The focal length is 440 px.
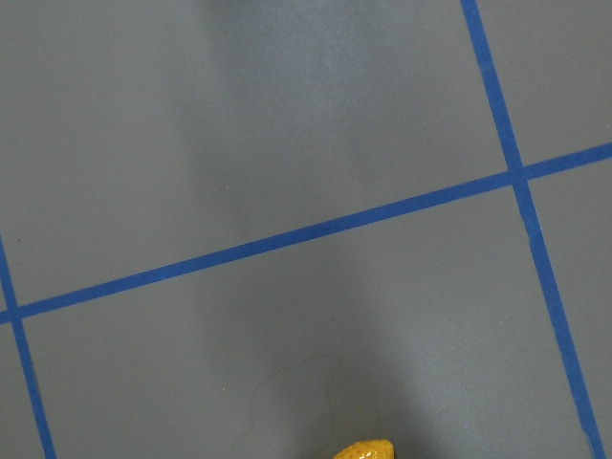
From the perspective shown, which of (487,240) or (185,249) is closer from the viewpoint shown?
(487,240)

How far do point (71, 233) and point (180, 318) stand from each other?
0.112 m

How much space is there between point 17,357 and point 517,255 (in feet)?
1.296

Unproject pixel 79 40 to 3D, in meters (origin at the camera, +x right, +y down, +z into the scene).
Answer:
(-0.179, -0.148, 0.348)

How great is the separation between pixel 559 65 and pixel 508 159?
0.234ft

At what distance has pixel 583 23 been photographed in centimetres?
29.6

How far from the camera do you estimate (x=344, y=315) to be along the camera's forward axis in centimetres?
32.1

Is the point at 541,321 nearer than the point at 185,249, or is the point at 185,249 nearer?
the point at 541,321

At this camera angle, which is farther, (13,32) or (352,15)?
(13,32)

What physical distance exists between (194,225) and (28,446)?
231mm

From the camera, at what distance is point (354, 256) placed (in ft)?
1.049

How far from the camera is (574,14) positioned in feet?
0.975

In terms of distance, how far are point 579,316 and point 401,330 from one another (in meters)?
0.119

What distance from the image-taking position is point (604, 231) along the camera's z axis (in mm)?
296

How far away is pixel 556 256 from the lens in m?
0.301

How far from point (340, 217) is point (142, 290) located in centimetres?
16.4

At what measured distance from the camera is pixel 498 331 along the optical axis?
306mm

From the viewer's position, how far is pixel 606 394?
0.296 metres

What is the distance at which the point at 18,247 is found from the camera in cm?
35.8

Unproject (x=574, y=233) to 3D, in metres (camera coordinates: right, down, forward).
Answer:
(0.182, 0.004, 0.299)

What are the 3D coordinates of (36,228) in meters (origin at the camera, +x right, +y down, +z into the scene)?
(-0.217, 0.000, 0.355)
